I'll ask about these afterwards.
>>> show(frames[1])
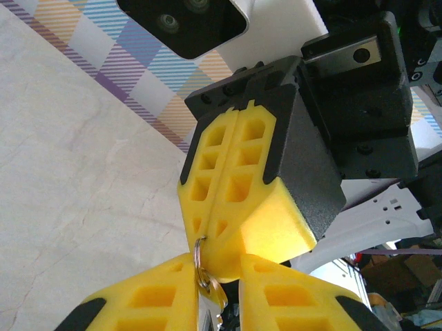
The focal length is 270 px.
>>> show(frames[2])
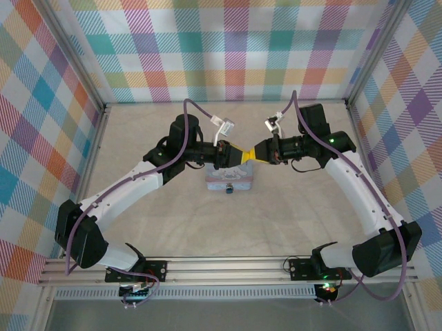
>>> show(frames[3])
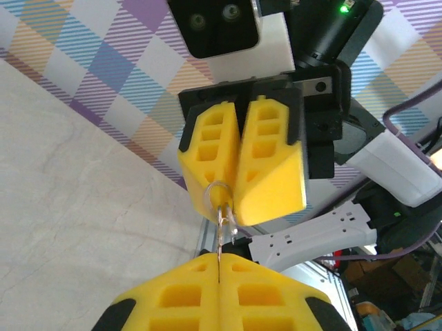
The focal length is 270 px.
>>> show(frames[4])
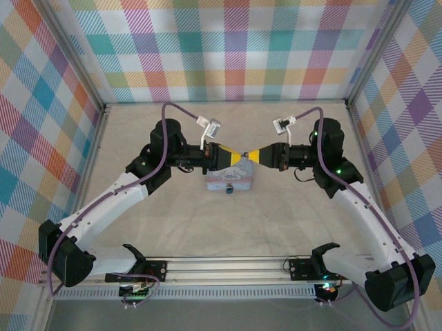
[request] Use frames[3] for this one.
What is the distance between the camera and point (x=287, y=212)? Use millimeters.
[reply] From the lens, point (x=287, y=212) is about 116 mm away.
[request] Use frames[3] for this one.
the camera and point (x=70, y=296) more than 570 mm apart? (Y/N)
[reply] N
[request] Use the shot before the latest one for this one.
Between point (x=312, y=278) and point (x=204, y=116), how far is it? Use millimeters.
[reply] In the real scene, point (x=204, y=116) and point (x=312, y=278) are separated by 843 mm, point to point.
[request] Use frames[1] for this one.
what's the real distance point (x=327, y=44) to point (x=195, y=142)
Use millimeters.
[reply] The direct distance between point (x=327, y=44) and point (x=195, y=142) works out to 67 mm.
